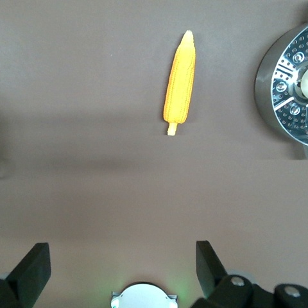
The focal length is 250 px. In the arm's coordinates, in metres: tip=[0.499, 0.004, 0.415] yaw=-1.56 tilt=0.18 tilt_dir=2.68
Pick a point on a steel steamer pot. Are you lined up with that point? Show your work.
Steel steamer pot: at (270, 96)
Spot straight below the gripper: (148, 131)
Gap right in the image ≈ 0.223 m
Gap up in the image ≈ 0.079 m
Image right, in the arm's axes = (cos(yaw), sin(yaw)) = (cos(-1.56), sin(-1.56)) = (0.011, -1.000)
Image up, in the arm's axes = (-sin(yaw), cos(yaw)) = (1.000, 0.011)
Move = gap right × image right + gap up × image up = 0.223 × (0.011, -1.000) + 0.079 × (1.000, 0.011) = (0.081, -0.222) m
Goal = tip + move = (0.499, 0.004) + (0.081, -0.222) = (0.580, -0.218) m
Distance to move = √(0.081² + (-0.222)²) = 0.236 m
Lined up (within 0.02 m)? 0.236 ≥ 0.02, so no
